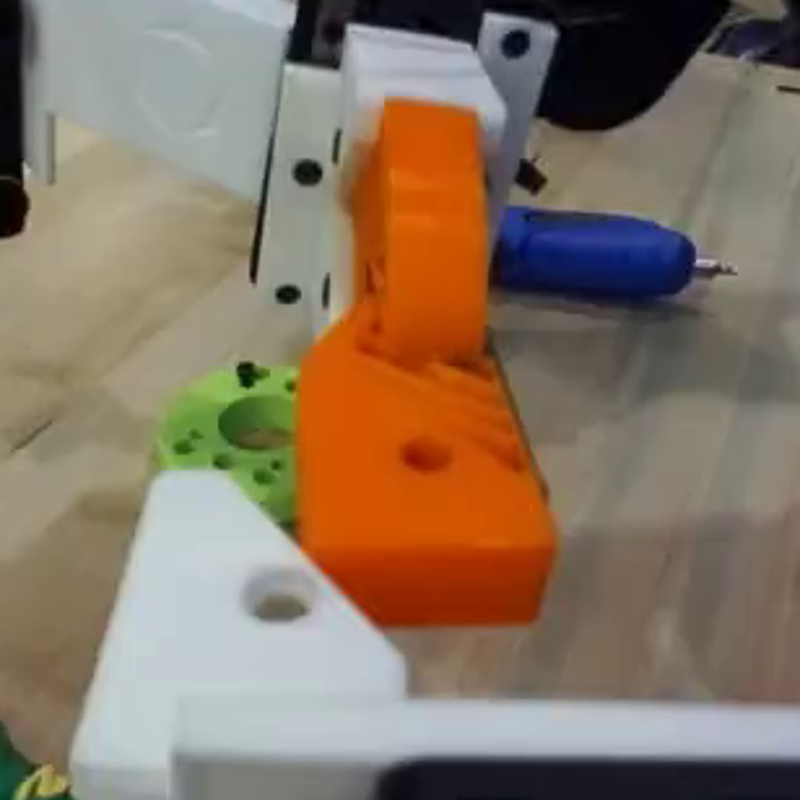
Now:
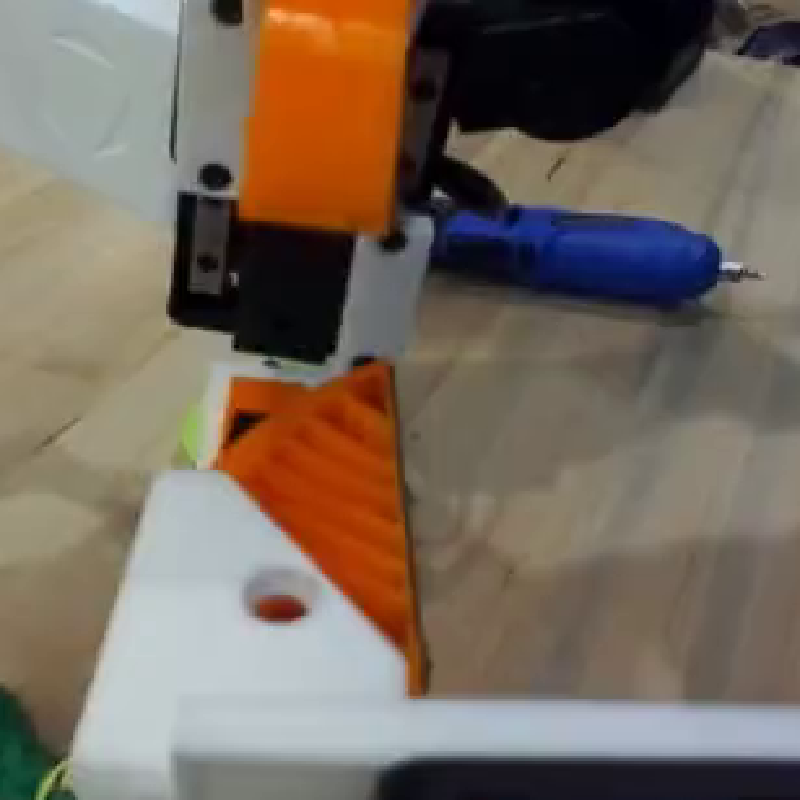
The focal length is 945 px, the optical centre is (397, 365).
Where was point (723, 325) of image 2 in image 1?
[696, 322]
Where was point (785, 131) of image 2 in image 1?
[757, 128]
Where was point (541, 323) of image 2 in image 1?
[517, 321]
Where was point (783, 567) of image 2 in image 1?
[759, 562]
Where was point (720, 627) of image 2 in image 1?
[699, 622]
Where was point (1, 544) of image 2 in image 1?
out of view
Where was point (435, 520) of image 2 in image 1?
hidden
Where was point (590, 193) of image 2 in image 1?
[565, 191]
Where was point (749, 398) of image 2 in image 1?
[724, 394]
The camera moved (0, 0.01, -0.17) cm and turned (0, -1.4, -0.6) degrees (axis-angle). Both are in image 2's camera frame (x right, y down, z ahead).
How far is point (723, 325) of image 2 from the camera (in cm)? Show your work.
Same point in image 1: (696, 322)
Lens distortion: small
Without the rotation = (696, 322) rotated by (0, 1.4, 0.6) degrees = (722, 325)
Disparity in x = 722 - 723 = -1 px, too small to triangulate
Depth ≈ 52.5 cm
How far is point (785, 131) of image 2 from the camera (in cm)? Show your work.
Same point in image 1: (757, 128)
Lens distortion: small
Without the rotation = (757, 128) rotated by (0, 1.4, 0.6) degrees = (786, 130)
Disparity in x = 786 - 785 = 1 px, too small to triangulate
Depth ≈ 75.2 cm
